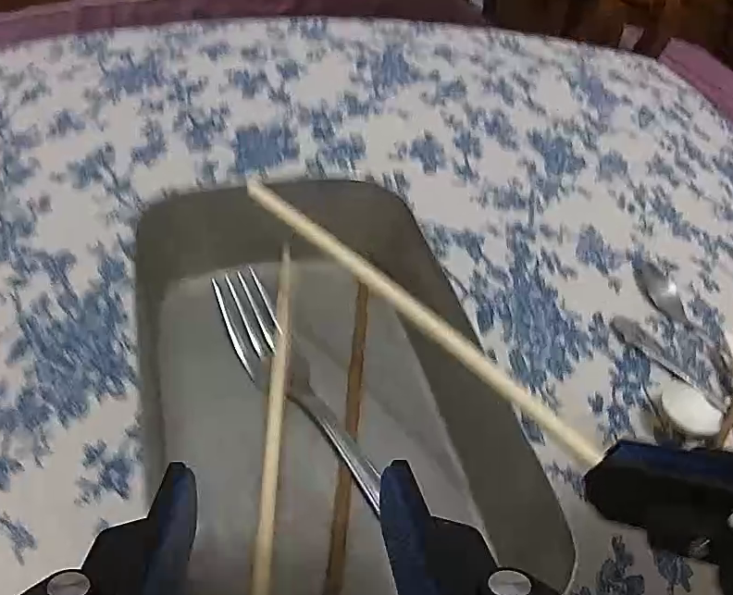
Checking: how far is pixel (100,343) from my camera right now?
A) 3.4 in
B) 9.7 in
C) 5.8 in
D) 2.0 in
-> B)
From the camera, how far is pixel (439,80)?
A) 2.4 in
B) 4.9 in
C) 9.8 in
D) 19.7 in
-> D)
Which sits in front relative to the camera, pixel (118,70) or pixel (124,509)?
A) pixel (118,70)
B) pixel (124,509)
-> B)
Estimate the distance from the camera to pixel (628,576).
A) 1.5 in
B) 7.9 in
C) 4.6 in
D) 2.7 in
-> B)
distance from camera to pixel (134,9)?
A) 35.2 in
B) 17.1 in
C) 8.3 in
D) 72.6 in
-> A)
At what distance from the camera does pixel (365,529) appear?
A) 12.6 in
B) 5.0 in
C) 7.9 in
-> C)
